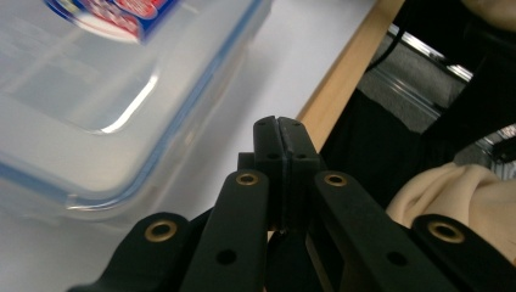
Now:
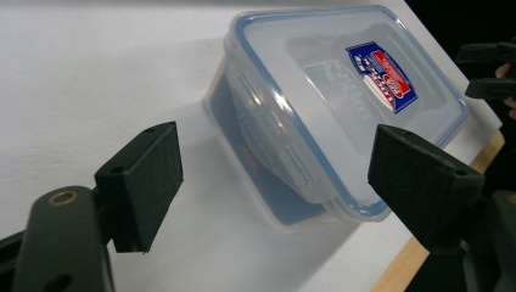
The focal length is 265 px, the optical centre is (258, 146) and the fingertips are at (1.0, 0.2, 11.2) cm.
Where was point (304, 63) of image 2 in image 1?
out of view
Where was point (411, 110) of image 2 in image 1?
[178, 23]
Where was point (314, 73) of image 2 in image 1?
out of view
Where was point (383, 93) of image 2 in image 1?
[119, 25]
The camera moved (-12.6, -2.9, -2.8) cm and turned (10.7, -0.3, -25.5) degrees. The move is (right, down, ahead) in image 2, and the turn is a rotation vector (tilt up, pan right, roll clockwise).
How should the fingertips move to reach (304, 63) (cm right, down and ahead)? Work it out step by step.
Match in image 1: out of view, so can't triangulate
Estimated depth ≈ 14.5 cm
Right of the camera = (x - centre x) × depth / focal length = (304 - 258) × 14.5 / 265 = 2.5 cm
Down from the camera = (y - centre y) × depth / focal length = (63 - 146) × 14.5 / 265 = -4.5 cm
From the fingertips = (right, down, depth) - fingertips = (2.5, -4.5, 14.5) - (1.0, 0.2, 11.2) = (1.5, -4.7, 3.3) cm
Would closing now pinch that exact spot? no
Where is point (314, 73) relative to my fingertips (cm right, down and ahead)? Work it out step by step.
Match in image 1: out of view, so can't triangulate
Estimated depth ≈ 14.5 cm
Right of the camera = (x - centre x) × depth / focal length = (314 - 258) × 14.5 / 265 = 3.1 cm
Down from the camera = (y - centre y) × depth / focal length = (73 - 146) × 14.5 / 265 = -4.0 cm
From the fingertips = (right, down, depth) - fingertips = (3.1, -4.0, 14.5) - (1.0, 0.2, 11.2) = (2.1, -4.2, 3.3) cm
Would closing now pinch that exact spot? no
